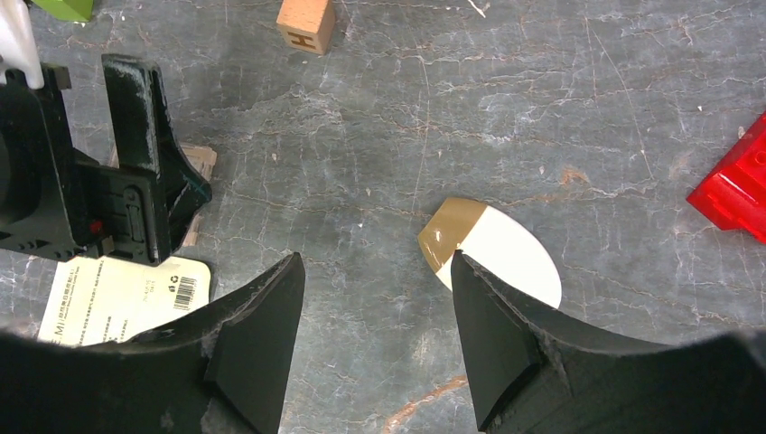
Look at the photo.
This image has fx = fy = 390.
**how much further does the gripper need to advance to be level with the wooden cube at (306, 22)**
It's 186 mm.

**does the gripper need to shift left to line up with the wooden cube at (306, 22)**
Yes.

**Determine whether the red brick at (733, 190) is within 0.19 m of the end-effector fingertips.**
No.

